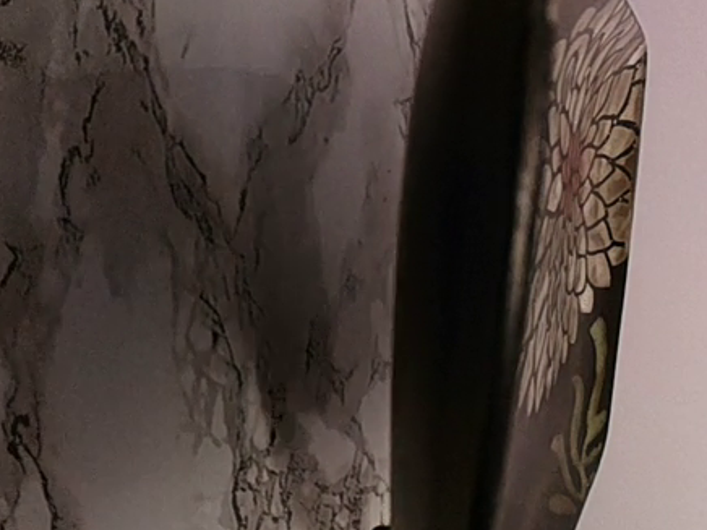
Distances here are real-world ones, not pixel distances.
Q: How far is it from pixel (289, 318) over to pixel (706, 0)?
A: ~367 mm
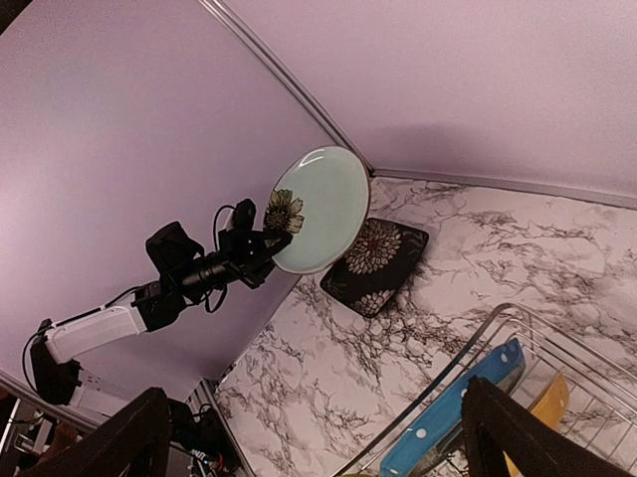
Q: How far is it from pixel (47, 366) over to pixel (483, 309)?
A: ~691 mm
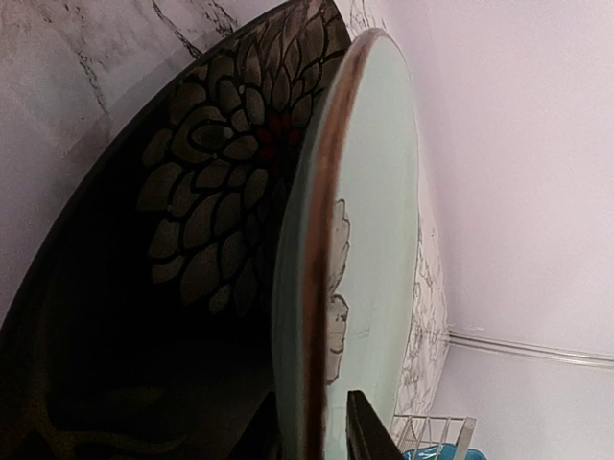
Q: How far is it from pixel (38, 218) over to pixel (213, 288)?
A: ~61 mm
